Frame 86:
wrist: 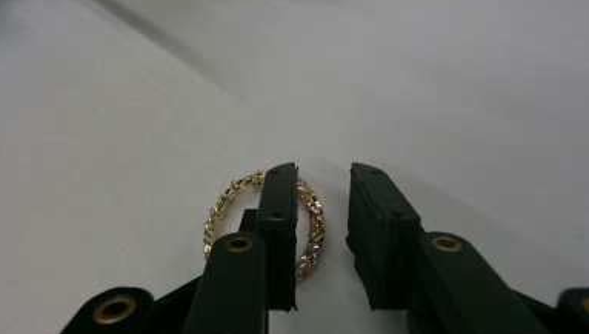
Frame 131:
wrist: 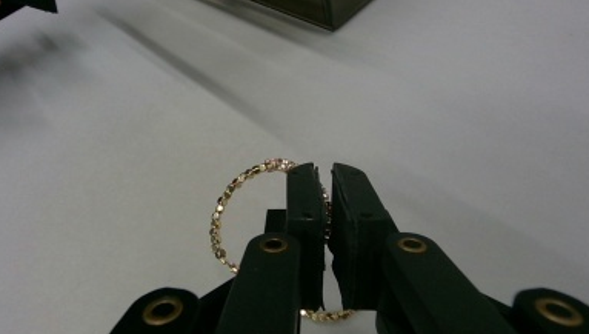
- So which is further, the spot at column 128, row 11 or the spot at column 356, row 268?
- the spot at column 128, row 11
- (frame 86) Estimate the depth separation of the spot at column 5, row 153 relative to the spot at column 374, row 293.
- 10.3 centimeters
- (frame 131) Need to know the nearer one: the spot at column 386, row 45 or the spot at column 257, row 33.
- the spot at column 386, row 45
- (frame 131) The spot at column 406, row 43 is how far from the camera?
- 21.5 centimeters
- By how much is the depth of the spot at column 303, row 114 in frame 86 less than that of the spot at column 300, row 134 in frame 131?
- 4.8 centimeters
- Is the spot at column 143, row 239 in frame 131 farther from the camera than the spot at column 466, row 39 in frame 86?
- yep
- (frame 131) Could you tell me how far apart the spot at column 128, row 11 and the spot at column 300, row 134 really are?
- 27.6 centimeters
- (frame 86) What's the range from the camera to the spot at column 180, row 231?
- 12.9 centimeters
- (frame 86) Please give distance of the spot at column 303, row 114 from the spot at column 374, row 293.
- 8.8 centimeters
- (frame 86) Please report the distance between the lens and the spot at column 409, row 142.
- 12.7 centimeters
